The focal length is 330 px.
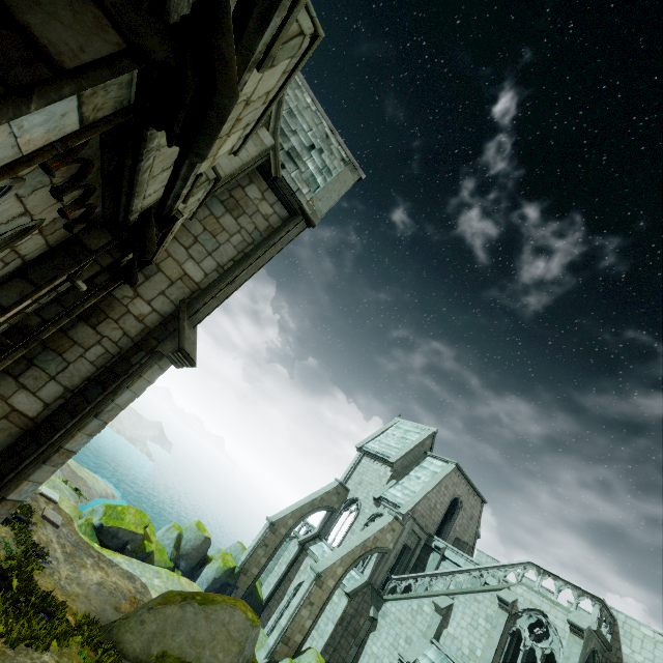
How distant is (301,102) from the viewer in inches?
495

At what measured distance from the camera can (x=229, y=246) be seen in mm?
9492

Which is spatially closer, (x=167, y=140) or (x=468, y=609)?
(x=167, y=140)

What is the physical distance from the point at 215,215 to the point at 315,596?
22861 millimetres

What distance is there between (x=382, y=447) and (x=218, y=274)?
90.9ft

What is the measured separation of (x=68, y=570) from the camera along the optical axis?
570 inches

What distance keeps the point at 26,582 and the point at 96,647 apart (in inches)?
134

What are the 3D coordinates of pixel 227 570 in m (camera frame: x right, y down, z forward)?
(-7.46, 17.11, 23.75)

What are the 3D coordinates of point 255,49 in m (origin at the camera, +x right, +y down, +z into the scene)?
(-0.50, -1.86, 2.19)

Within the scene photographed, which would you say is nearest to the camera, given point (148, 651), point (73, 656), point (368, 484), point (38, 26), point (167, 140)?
point (38, 26)

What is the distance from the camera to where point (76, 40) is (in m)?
1.41

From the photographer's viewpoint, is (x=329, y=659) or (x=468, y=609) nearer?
(x=468, y=609)

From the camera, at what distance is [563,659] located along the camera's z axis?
15758 millimetres

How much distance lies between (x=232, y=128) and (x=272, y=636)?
84.1ft

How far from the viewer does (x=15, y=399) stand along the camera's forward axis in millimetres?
6922

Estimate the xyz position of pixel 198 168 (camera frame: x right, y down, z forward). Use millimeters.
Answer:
(-1532, -1877, 3814)

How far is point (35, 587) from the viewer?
11.5 m

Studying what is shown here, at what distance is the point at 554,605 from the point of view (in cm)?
1741

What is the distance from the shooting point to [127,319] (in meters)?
8.07

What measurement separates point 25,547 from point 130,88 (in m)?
18.5

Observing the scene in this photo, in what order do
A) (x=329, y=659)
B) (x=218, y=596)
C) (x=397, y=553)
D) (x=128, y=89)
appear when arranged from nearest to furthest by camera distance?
(x=128, y=89), (x=218, y=596), (x=329, y=659), (x=397, y=553)

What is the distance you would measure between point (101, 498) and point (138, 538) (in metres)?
33.7

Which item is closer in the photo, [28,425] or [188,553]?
[28,425]
